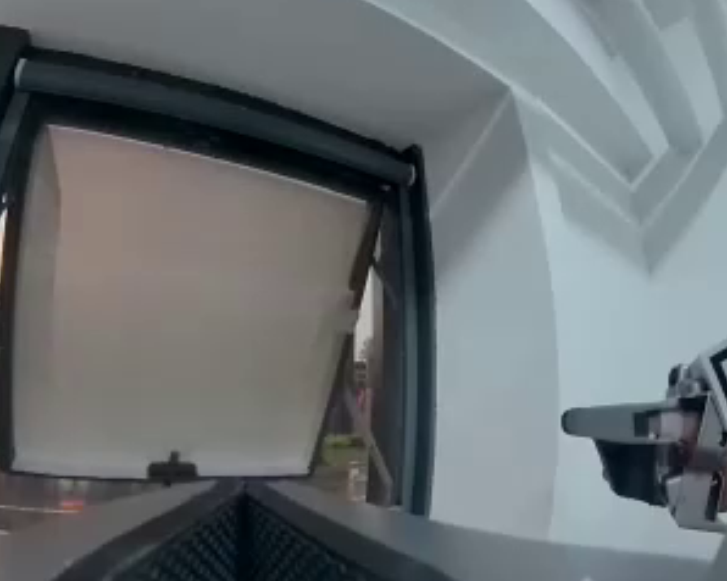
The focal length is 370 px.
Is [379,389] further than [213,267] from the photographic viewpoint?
Yes

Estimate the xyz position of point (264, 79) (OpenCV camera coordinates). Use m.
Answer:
(-0.175, -0.428, 0.669)

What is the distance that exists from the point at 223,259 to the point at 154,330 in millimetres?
224

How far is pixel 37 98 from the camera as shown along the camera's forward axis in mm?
432

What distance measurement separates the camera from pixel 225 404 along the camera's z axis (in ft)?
2.74

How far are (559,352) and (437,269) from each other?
0.32 m

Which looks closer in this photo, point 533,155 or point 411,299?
point 533,155

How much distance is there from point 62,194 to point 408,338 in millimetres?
793

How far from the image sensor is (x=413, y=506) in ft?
2.46

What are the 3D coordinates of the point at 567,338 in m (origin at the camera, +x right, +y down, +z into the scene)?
(0.367, 0.081, 0.664)

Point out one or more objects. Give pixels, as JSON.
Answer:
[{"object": "window screen", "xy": [179, 321]}]

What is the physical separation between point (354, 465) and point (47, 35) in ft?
4.13

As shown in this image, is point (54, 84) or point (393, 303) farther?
point (393, 303)

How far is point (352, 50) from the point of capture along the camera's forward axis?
627mm

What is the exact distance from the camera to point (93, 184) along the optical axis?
589 millimetres

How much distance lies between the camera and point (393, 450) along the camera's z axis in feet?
2.61

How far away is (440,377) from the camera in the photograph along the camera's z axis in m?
0.81

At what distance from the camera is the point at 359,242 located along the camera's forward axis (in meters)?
0.98
